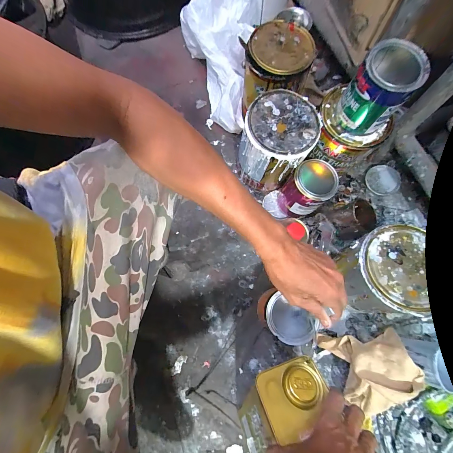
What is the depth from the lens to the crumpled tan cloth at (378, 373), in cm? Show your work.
Edge pixels: (327, 335), (369, 418)
True size parallel to the image plane ≈ 19.9 cm
Size in pixels = √((369 − 327)² + (418 − 335)²) = 93 px
Focal length ≈ 240 px
Distance from the camera = focal length × true size / size in pixels = 240 × 19.9 / 93 = 51.4 cm
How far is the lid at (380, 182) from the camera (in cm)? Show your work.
Edge pixels: (364, 180), (401, 180)
True size parallel to the image plane ≈ 10.7 cm
Size in pixels = 401 − 364 = 37 px
Distance from the camera = focal length × true size / size in pixels = 240 × 10.7 / 37 = 69.4 cm
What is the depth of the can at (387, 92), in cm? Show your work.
Edge pixels: (419, 47), (339, 128)
True size parallel to the image plane ≈ 22.0 cm
Size in pixels = √((419 − 339)² + (128 − 47)²) = 114 px
Distance from the camera = focal length × true size / size in pixels = 240 × 22.0 / 114 = 46.3 cm
